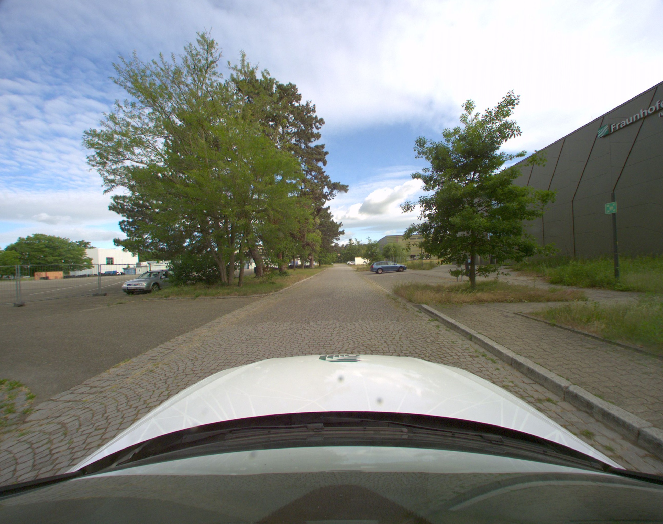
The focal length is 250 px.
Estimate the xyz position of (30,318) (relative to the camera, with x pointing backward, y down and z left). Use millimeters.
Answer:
(-9237, 2127, 11395)

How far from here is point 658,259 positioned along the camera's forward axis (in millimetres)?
11934

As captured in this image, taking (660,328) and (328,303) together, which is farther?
(328,303)

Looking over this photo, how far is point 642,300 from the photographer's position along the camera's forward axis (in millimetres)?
4664

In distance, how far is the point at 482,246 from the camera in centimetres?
1061

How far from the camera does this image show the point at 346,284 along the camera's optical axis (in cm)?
1699

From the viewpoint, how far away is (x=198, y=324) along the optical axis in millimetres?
7121

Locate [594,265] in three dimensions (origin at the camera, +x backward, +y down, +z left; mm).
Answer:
(-12522, 246, -13043)

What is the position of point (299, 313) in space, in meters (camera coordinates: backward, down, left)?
(-7.67, 1.61, 1.14)

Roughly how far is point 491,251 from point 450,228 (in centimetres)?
168

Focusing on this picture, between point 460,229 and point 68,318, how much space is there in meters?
14.1

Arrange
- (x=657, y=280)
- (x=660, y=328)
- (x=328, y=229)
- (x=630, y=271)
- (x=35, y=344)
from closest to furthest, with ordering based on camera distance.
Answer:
(x=660, y=328) < (x=35, y=344) < (x=657, y=280) < (x=630, y=271) < (x=328, y=229)

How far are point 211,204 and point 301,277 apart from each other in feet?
46.4

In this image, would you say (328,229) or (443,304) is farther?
(328,229)

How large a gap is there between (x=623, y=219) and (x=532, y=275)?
6.76 meters

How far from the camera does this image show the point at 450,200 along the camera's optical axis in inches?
340

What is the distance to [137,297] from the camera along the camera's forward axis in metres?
14.6

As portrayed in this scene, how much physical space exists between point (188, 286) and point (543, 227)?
27873 millimetres

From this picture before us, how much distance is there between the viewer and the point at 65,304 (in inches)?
499

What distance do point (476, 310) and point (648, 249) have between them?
16061 mm

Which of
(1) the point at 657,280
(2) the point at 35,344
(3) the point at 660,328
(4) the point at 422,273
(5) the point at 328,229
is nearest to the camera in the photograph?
(3) the point at 660,328

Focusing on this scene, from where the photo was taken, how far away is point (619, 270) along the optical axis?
34.8ft
